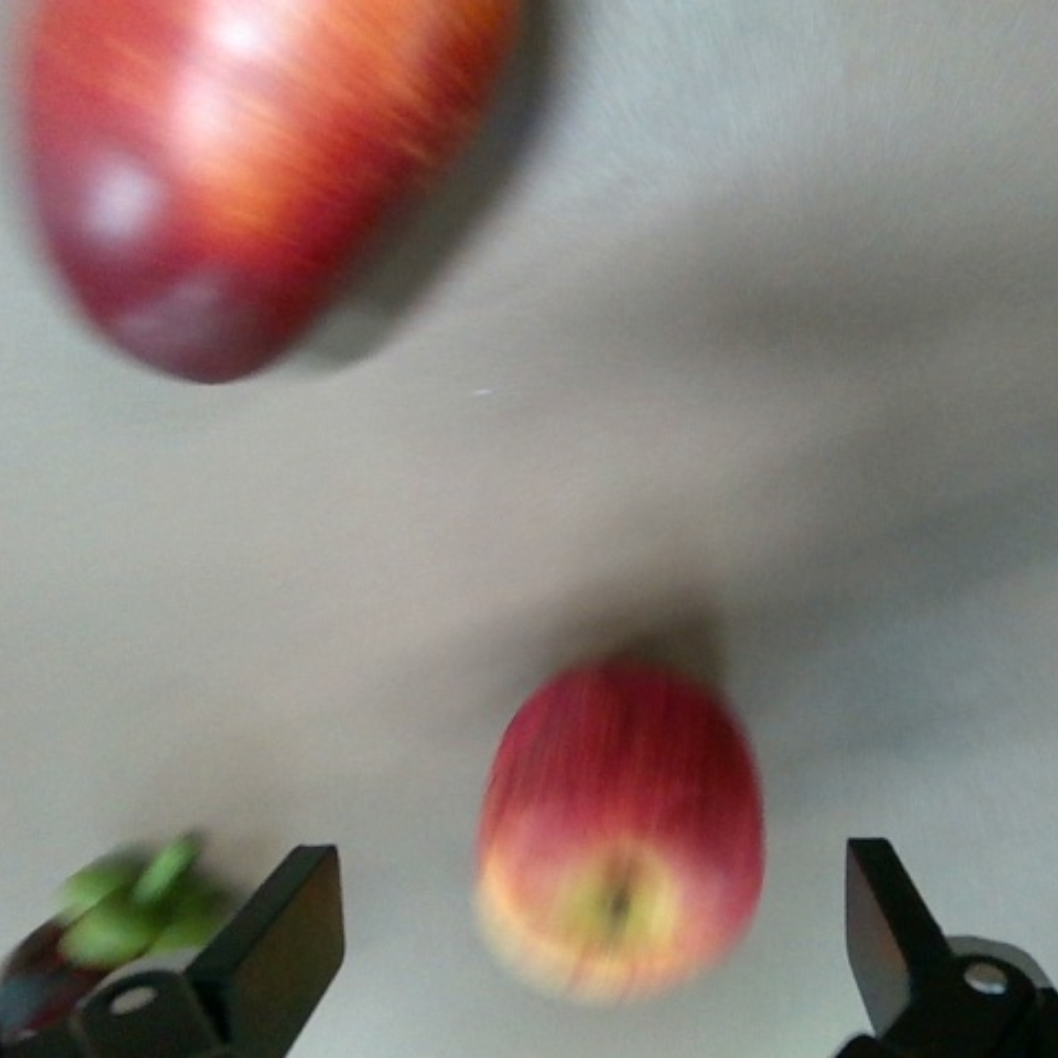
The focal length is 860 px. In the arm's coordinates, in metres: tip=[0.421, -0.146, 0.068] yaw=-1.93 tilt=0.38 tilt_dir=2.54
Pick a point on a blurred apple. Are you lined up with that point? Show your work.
Blurred apple: at (622, 832)
Going straight down, the gripper lands at: (614, 777)
Gap right in the picture ≈ 0.002 m
Gap up in the picture ≈ -0.007 m
Picture right, in the arm's axes = (cos(yaw), sin(yaw)) = (cos(-1.93), sin(-1.93)) = (-0.352, -0.936)
Picture up, in the arm's axes = (-sin(yaw), cos(yaw)) = (0.936, -0.352)
Move = gap right × picture right + gap up × picture up = 0.002 × (-0.352, -0.936) + (-0.007) × (0.936, -0.352) = (-0.007, 0.001) m
New position = tip + move = (0.421, -0.146) + (-0.007, 0.001) = (0.414, -0.145) m
Length of the move = √((-0.007)² + 0.001²) = 0.007 m
Lined up (within 0.02 m)? 0.007 < 0.02, so yes
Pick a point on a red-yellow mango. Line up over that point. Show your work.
Red-yellow mango: at (250, 166)
Going straight down, the gripper lands at: (614, 777)
Gap right in the picture ≈ -0.052 m
Gap up in the picture ≈ 0.124 m
Picture right, in the arm's axes = (cos(yaw), sin(yaw)) = (cos(-1.93), sin(-1.93)) = (-0.352, -0.936)
Picture up, in the arm's axes = (-sin(yaw), cos(yaw)) = (0.936, -0.352)
Move = gap right × picture right + gap up × picture up = -0.052 × (-0.352, -0.936) + 0.124 × (0.936, -0.352) = (0.134, 0.005) m
New position = tip + move = (0.421, -0.146) + (0.134, 0.005) = (0.555, -0.141) m
Length of the move = √(0.134² + 0.005²) = 0.134 m
Already lined up (within 0.02 m)? 0.134 ≥ 0.02, so no
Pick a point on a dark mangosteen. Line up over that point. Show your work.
Dark mangosteen: at (95, 940)
Going straight down, the gripper lands at: (614, 777)
Gap right in the picture ≈ -0.159 m
Gap up in the picture ≈ -0.084 m
Picture right, in the arm's axes = (cos(yaw), sin(yaw)) = (cos(-1.93), sin(-1.93)) = (-0.352, -0.936)
Picture up, in the arm's axes = (-sin(yaw), cos(yaw)) = (0.936, -0.352)
Move = gap right × picture right + gap up × picture up = -0.159 × (-0.352, -0.936) + (-0.084) × (0.936, -0.352) = (-0.023, 0.178) m
New position = tip + move = (0.421, -0.146) + (-0.023, 0.178) = (0.398, 0.032) m
Length of the move = √((-0.023)² + 0.178²) = 0.179 m
Already lined up (within 0.02 m)? 0.179 ≥ 0.02, so no
